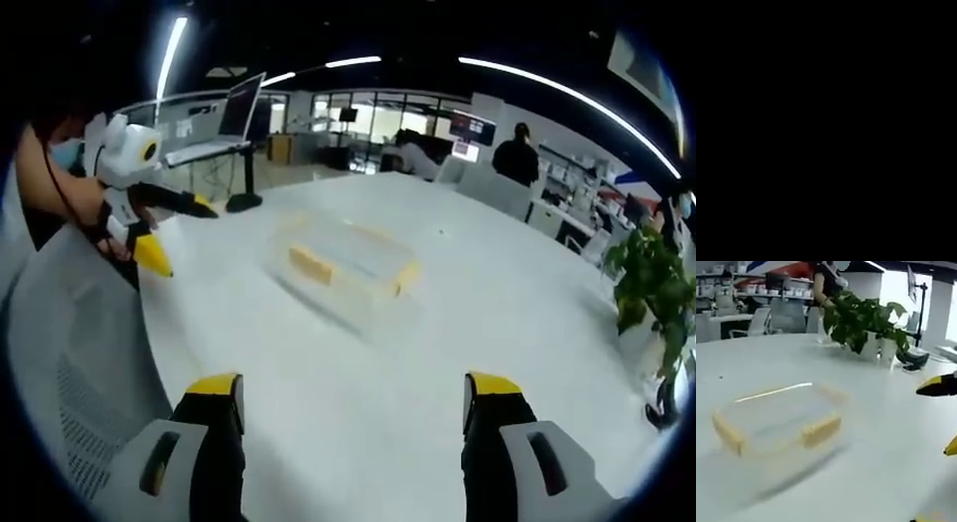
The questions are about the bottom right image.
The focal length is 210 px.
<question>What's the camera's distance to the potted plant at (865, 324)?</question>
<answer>Maybe 77.3 centimetres.</answer>
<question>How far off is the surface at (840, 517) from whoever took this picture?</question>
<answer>19.7 centimetres, roughly.</answer>
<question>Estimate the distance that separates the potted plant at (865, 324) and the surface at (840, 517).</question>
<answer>My estimate is 70.9 centimetres.</answer>
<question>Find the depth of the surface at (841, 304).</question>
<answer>Maybe 78.6 centimetres.</answer>
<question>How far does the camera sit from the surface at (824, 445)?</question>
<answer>Its depth is about 31.1 centimetres.</answer>
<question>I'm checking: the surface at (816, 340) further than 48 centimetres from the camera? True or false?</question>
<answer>true</answer>
